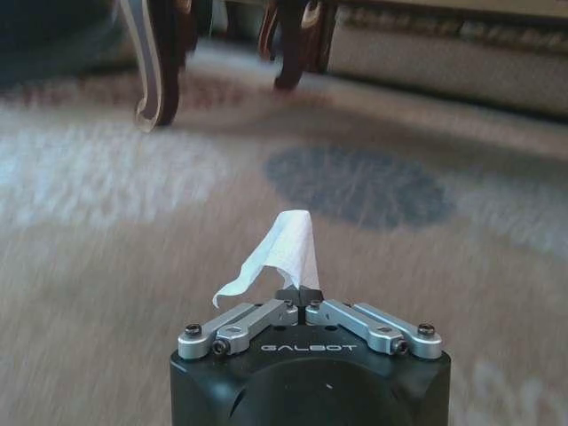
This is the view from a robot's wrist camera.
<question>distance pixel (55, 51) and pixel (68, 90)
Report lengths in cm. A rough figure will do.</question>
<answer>13</answer>
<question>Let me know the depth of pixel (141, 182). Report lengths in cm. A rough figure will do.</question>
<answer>60</answer>
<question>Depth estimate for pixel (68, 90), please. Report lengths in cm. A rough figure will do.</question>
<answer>105</answer>
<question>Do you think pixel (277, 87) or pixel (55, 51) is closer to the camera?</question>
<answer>pixel (55, 51)</answer>
